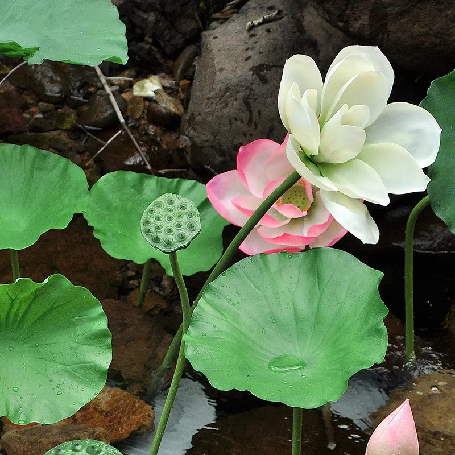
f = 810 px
Given the wet stone at pixel column 134, row 343 and the lotus seed pod at pixel column 170, row 223, return the one closer to the camera. Format: JSON
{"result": "lotus seed pod"}
For a two-finger grasp, how wide is the green flower stem at pixel column 225, row 263 (mm)? Format: JSON
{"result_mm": 12}
What's the large round lotus leaf at pixel column 290, row 326's width (mm)? Format: JSON
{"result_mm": 249}
